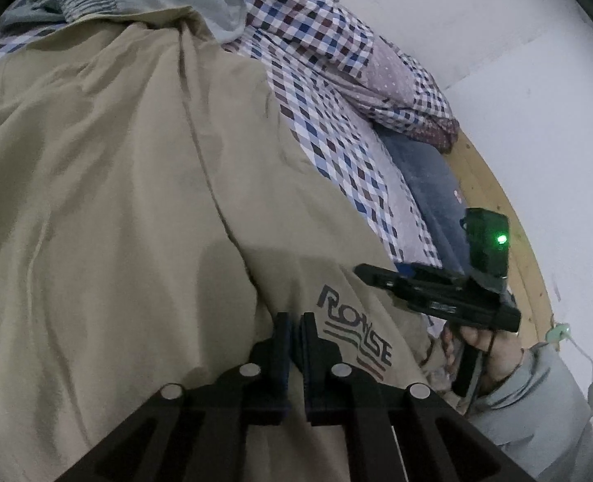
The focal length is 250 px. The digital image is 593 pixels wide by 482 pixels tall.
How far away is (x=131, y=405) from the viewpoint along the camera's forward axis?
2.60 inches

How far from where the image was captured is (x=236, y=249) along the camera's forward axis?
5.66 inches

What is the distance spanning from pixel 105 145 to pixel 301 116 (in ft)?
1.03

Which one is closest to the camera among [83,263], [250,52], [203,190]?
[83,263]

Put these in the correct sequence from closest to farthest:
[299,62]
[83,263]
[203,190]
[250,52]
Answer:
[83,263], [203,190], [250,52], [299,62]

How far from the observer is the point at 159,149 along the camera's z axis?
5.26 inches

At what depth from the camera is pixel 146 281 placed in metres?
0.10

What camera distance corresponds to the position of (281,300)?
0.465 ft

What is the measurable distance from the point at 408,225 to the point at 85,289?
682 mm

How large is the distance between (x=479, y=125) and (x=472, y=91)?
26.4 cm

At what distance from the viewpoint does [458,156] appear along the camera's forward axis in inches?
40.64

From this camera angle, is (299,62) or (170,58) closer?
(170,58)

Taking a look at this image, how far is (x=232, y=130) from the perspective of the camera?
197mm

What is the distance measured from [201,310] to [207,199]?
7.2cm

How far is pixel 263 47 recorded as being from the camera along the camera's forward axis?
452mm

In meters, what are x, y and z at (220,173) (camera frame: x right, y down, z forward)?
(-0.054, -0.048, 0.169)

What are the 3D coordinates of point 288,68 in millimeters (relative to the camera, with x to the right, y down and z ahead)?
(-17, -370, 450)

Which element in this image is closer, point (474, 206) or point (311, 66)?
point (311, 66)

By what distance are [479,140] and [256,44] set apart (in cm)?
117.1

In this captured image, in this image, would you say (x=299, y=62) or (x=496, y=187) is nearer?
(x=299, y=62)

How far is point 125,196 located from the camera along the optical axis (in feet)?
0.35

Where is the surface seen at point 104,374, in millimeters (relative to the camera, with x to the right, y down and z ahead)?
(-75, 51, 66)

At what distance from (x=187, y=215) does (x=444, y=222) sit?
84.8cm
